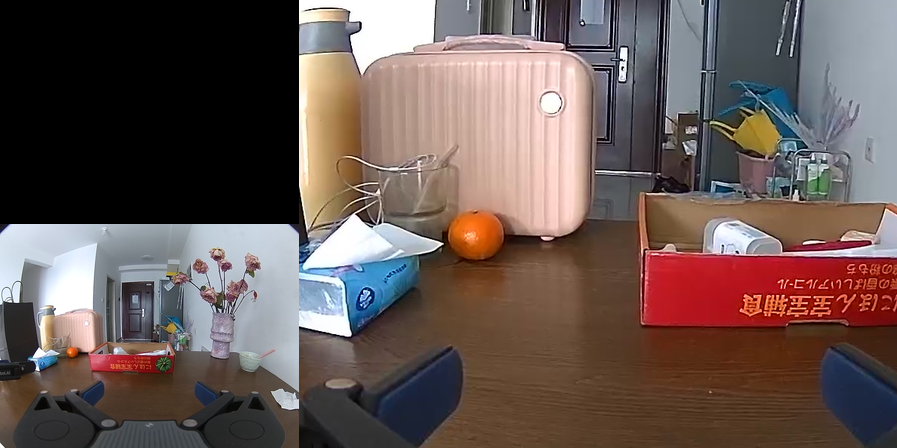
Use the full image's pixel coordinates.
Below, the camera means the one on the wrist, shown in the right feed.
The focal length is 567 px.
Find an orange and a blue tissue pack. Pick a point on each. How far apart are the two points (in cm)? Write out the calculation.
Orange: pixel (475, 234), depth: about 61.4 cm
Blue tissue pack: pixel (341, 282), depth: about 41.3 cm
Gap across the image: about 6.7 cm
Depth gap = 61.4 - 41.3 = 20.1 cm
Straight-line distance = sqrt(gap across the image^2 + depth gap^2) = sqrt(6.7^2 + 20.1^2) = 21.2 cm
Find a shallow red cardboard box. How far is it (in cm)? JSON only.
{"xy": [806, 297], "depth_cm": 48.3}
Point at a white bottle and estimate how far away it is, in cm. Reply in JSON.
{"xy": [741, 237], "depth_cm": 54.5}
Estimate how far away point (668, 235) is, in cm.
70.0
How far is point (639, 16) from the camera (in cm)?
475.3
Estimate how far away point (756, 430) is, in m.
0.34
